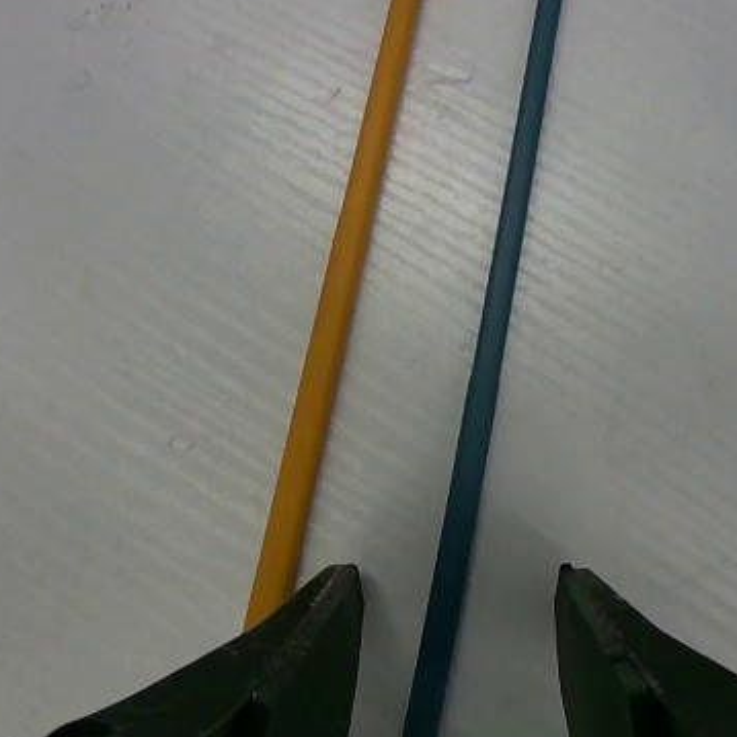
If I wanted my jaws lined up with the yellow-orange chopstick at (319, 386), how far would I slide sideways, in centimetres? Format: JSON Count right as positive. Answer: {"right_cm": -2.5}
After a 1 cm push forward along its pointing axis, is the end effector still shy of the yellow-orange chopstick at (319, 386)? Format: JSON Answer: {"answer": true}
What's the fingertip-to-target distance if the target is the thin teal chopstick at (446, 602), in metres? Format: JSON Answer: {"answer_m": 0.004}
